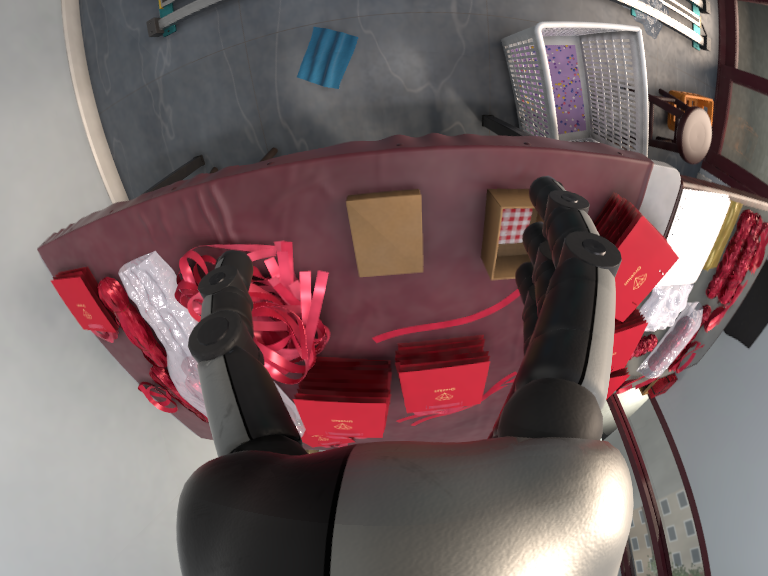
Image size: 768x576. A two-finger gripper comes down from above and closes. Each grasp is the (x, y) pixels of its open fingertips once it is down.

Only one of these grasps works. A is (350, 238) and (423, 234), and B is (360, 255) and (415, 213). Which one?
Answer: A

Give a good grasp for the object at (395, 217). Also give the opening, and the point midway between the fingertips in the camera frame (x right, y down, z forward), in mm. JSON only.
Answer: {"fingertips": [[350, 238], [423, 230]], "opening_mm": 90, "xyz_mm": [4, -66, 366]}

